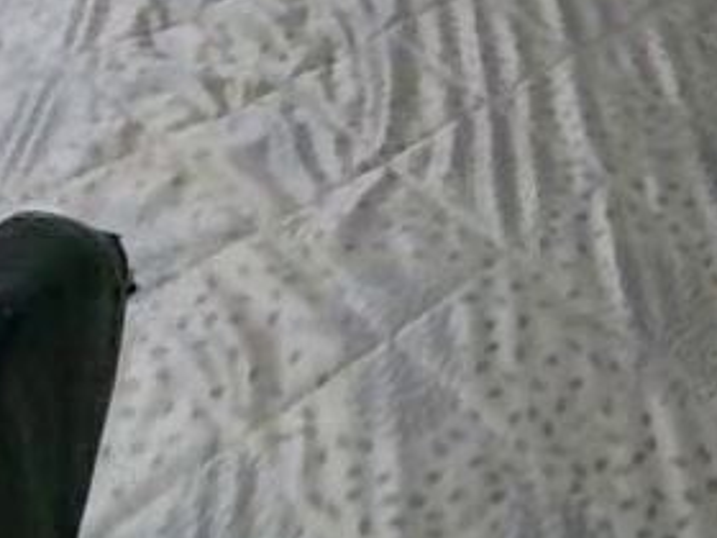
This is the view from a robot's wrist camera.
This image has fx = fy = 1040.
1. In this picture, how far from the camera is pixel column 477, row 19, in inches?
roughly 29.1 in
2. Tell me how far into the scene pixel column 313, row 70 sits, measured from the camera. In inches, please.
roughly 26.8 in
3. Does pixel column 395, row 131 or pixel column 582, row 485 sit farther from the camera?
pixel column 395, row 131
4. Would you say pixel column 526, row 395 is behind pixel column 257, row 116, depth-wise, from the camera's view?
nope
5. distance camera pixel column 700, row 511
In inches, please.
roughly 19.5 in
